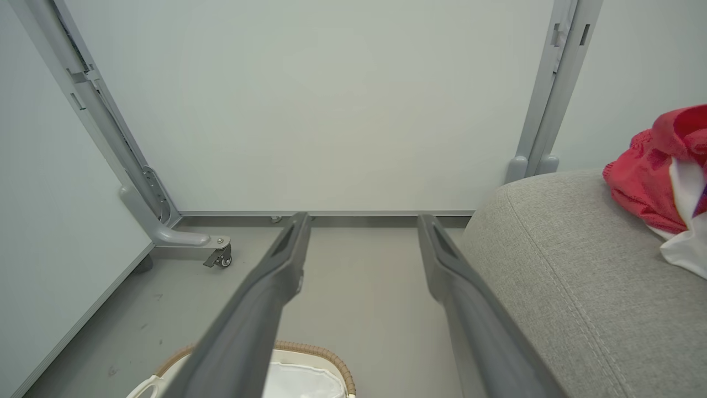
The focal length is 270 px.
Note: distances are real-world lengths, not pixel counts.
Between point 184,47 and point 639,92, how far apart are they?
3.041 ft

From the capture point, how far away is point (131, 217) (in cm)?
65.1

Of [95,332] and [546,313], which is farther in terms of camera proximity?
[95,332]

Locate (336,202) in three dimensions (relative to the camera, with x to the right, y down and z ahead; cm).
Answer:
(-4.6, 1.2, 74.6)

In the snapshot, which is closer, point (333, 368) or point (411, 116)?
point (333, 368)

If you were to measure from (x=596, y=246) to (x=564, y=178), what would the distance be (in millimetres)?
127

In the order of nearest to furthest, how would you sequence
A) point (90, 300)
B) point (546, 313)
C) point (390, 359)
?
point (546, 313) → point (390, 359) → point (90, 300)

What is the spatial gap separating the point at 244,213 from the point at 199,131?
26.2 centimetres

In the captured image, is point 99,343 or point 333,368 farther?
point 99,343

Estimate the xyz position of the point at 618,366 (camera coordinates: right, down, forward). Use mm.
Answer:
(189, 119, 180)

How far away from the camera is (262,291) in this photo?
0.07 meters

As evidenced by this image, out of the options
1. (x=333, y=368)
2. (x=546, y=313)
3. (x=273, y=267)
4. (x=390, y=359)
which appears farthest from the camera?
(x=390, y=359)

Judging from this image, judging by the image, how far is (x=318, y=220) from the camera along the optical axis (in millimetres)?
860

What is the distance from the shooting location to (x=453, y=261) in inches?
3.26

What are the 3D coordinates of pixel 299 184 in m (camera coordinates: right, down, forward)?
(-0.143, -0.037, 0.722)

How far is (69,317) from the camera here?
509 mm

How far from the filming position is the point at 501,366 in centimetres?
5.5

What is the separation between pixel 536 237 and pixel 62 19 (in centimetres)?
91.5

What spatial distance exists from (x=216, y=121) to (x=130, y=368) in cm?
55.7

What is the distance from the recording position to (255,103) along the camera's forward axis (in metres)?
0.60

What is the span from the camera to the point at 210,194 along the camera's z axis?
2.540 feet

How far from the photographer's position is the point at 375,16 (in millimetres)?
490

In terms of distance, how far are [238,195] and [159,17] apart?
0.44 meters
